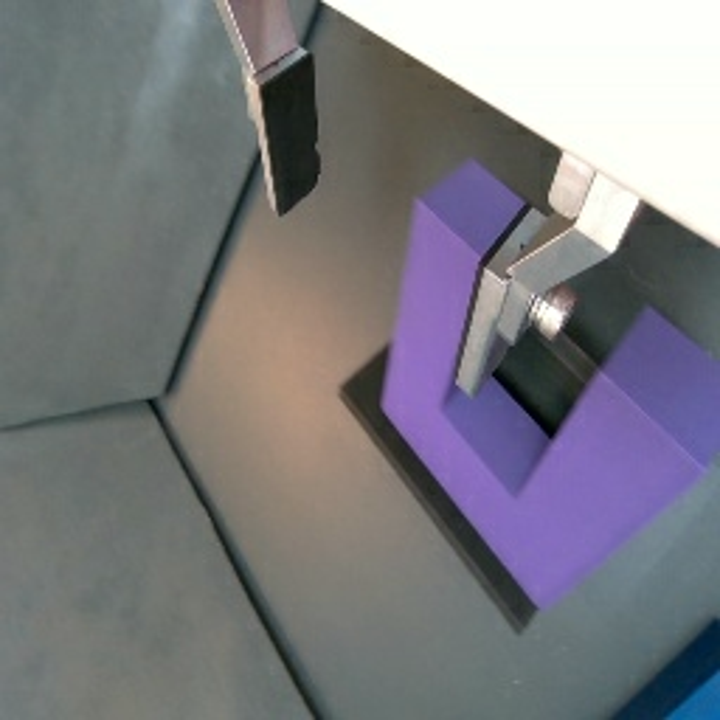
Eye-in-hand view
excess range of the surface at (262, 631) relative to the surface at (549, 549): 13.5 cm.
deeper object, the surface at (37, 187) vs the surface at (389, 324): The surface at (37, 187).
larger camera distance the surface at (217, 341) or the surface at (316, 535): The surface at (217, 341).
depth reading for the surface at (113, 333): 34.4 cm.
Euclidean the surface at (37, 187)–the surface at (217, 341): 14.7 cm.
